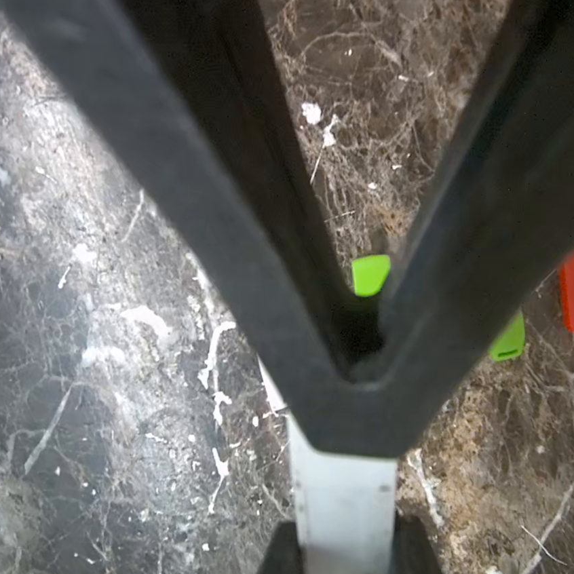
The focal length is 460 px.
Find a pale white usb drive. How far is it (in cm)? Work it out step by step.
Location: (344, 513)
Edges: (292, 495), (395, 475)
Span in pixels = √((395 - 292)² + (495 - 475)²) = 105 px
Physical span ≈ 2.0 cm
Depth = focal length × physical span / span in pixels = 460 × 2.0 / 105 = 8.8 cm
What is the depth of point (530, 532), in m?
0.243
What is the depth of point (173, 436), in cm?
21.7
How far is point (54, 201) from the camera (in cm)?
19.9
